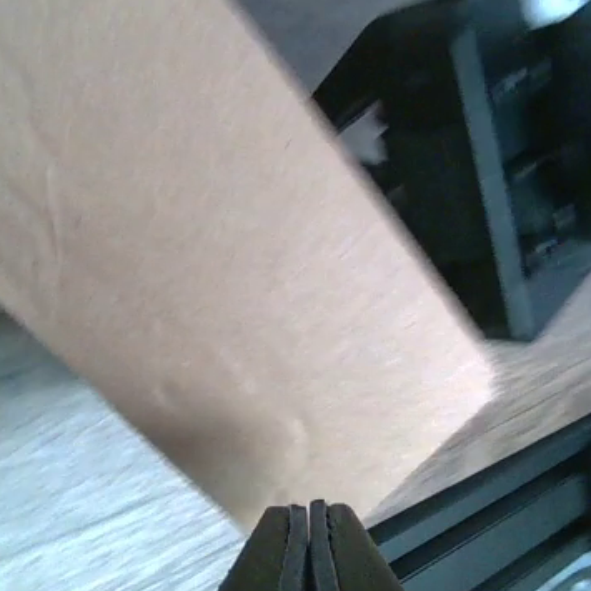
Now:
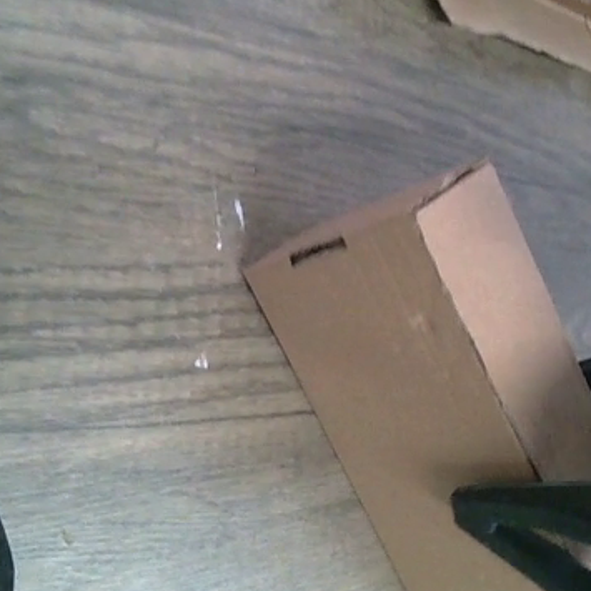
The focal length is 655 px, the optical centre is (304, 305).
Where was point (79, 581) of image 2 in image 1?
out of view
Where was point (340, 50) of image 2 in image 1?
out of view
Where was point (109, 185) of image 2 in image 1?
out of view
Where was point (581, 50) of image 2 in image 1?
out of view
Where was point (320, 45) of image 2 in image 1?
out of view
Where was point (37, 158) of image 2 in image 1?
out of view
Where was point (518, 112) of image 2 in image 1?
out of view
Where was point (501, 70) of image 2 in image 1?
out of view
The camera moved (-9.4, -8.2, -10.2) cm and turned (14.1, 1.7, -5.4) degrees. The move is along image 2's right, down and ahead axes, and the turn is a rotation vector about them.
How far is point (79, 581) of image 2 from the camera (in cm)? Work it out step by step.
Same point in image 1: out of view, so can't triangulate
Estimated depth ≈ 20.9 cm
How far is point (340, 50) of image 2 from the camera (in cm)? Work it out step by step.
Same point in image 1: out of view, so can't triangulate
Estimated depth ≈ 31.5 cm
